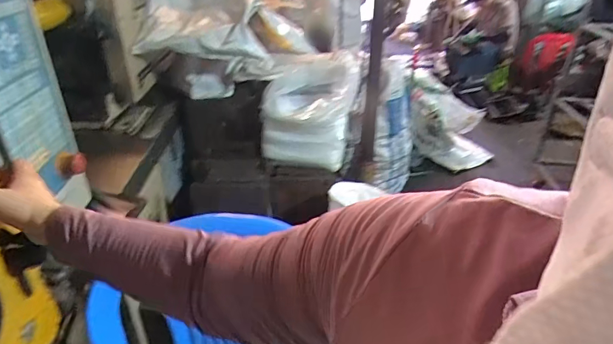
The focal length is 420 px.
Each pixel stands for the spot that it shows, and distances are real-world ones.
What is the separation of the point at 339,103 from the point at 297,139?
0.21 meters

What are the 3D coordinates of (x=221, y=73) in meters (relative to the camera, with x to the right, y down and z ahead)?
(-0.322, -0.377, 1.589)

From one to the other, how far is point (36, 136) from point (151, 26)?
29.14 inches

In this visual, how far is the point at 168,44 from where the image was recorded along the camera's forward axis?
4.547 feet

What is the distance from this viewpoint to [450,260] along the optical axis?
0.640ft

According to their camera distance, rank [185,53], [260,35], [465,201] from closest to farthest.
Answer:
[465,201] < [185,53] < [260,35]

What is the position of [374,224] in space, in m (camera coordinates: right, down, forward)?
(0.039, 0.030, 0.235)

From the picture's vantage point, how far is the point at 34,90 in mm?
684

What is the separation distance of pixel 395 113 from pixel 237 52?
0.98m

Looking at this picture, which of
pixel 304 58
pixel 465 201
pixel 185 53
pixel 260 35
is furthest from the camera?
pixel 304 58

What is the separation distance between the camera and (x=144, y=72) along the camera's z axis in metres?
1.40

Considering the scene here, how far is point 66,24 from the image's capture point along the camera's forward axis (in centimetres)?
111.5

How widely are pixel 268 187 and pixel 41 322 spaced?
2.761 ft

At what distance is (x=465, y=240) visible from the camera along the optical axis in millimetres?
199

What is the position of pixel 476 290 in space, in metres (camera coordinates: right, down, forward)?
(0.074, 0.051, 0.181)

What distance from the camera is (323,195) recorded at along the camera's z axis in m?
1.53

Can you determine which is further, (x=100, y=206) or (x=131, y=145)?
(x=131, y=145)

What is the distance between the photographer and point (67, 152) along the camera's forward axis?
771mm

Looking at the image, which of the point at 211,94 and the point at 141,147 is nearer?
the point at 141,147

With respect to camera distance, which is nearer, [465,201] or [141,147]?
[465,201]

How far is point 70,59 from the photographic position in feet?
3.91

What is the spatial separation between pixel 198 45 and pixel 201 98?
25.8cm

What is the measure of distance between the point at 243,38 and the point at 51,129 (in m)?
0.80
